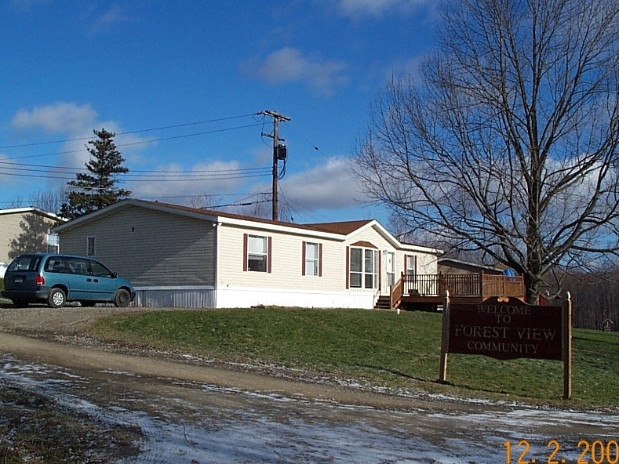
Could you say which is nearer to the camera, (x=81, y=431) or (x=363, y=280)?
(x=81, y=431)

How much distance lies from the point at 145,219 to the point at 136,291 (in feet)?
8.70

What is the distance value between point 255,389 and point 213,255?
523 inches

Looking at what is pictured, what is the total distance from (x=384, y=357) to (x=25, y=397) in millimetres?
9239

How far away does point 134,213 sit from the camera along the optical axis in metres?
26.0

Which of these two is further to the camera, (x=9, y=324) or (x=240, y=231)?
(x=240, y=231)

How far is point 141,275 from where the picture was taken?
25.4m

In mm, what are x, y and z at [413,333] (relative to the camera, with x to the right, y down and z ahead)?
(3108, 3027, 20840)

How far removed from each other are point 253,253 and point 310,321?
17.3ft

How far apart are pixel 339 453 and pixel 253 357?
8394 millimetres

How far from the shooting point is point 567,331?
12596 mm

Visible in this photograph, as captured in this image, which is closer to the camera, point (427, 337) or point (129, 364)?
point (129, 364)

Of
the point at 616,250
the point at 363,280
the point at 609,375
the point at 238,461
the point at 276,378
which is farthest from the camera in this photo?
the point at 363,280

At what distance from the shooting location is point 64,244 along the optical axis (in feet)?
93.4

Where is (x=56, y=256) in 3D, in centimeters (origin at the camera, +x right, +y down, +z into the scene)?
(-762, 75, 2105)

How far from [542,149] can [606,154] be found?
210cm

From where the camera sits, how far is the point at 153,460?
5.79m

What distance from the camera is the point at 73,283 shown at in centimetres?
2136

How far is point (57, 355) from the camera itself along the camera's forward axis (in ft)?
41.1

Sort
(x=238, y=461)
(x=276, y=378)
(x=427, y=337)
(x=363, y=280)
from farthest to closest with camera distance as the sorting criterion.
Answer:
(x=363, y=280) > (x=427, y=337) > (x=276, y=378) > (x=238, y=461)

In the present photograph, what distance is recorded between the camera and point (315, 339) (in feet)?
57.7

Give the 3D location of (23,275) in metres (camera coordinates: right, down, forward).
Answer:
(-8.50, 1.30, 20.78)

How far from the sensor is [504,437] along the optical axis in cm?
733
